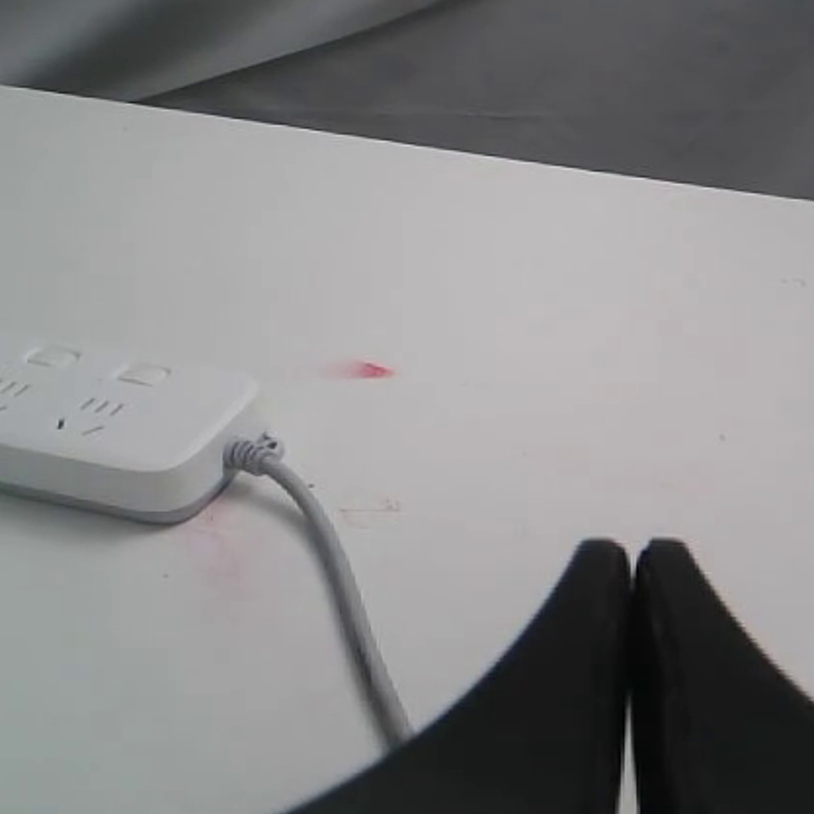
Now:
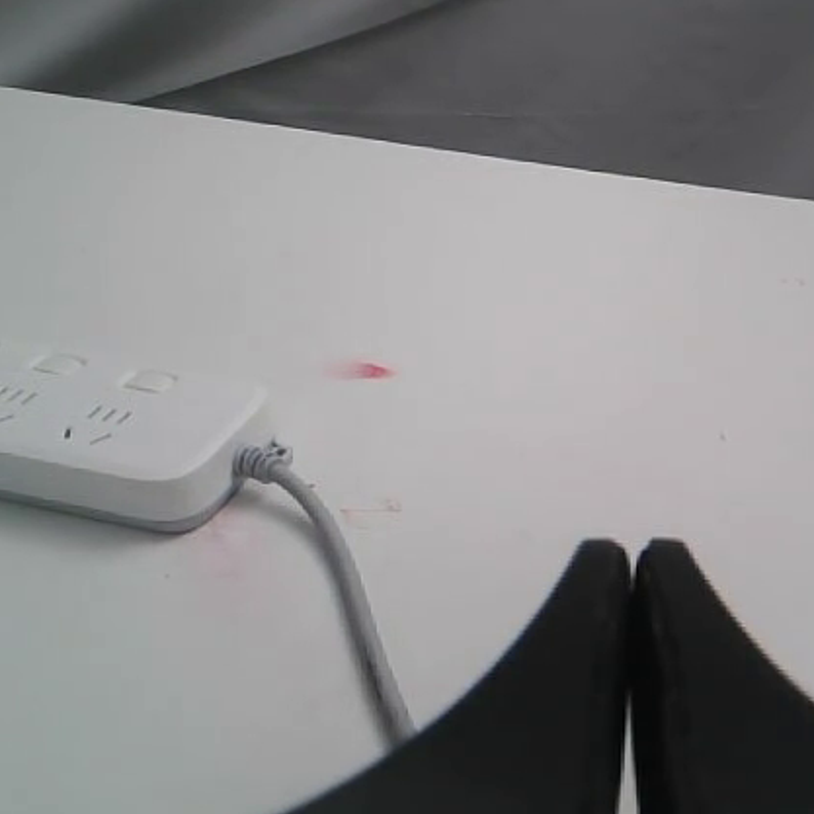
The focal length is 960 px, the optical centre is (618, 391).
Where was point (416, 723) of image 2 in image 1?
[414, 723]
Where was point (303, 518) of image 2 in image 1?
[295, 511]
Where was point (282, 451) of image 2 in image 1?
[273, 444]
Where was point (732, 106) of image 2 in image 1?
[733, 107]
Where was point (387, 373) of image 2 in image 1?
[385, 373]
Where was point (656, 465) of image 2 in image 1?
[653, 462]
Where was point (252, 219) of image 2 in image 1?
[250, 215]
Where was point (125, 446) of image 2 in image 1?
[118, 438]
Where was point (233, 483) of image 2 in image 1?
[224, 475]
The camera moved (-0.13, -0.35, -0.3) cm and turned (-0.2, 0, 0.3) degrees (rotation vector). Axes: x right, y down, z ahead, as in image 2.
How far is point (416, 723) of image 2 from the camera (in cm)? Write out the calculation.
Same point in image 1: (414, 723)
Lens distortion: small
With the camera's turn undone = (414, 723) rotated by (0.2, 0, -0.3) degrees = (416, 720)
Shift in y = 720 - 723 = -3 px, too small to triangulate
Estimated depth ≈ 30.9 cm
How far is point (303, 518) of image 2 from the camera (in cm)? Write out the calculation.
Same point in image 1: (295, 511)
Lens distortion: small
With the camera's turn undone = (295, 511) rotated by (0.2, 0, -0.3) degrees = (296, 509)
Shift in y = 509 - 518 = -9 px, too small to triangulate
Estimated depth ≈ 38.3 cm
